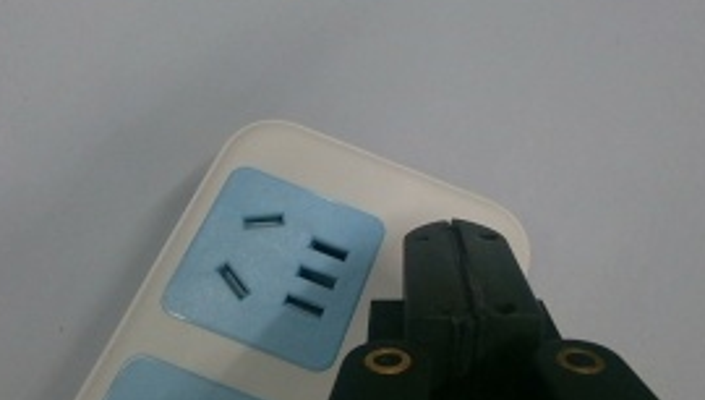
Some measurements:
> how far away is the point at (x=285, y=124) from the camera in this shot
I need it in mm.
127 mm
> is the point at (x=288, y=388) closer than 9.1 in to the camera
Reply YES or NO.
YES
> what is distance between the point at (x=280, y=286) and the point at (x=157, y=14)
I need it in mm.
104 mm
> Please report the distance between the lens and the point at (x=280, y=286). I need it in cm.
11.0 cm
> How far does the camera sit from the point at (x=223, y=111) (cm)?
16.1 cm
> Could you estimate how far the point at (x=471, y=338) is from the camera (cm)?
7.6 cm
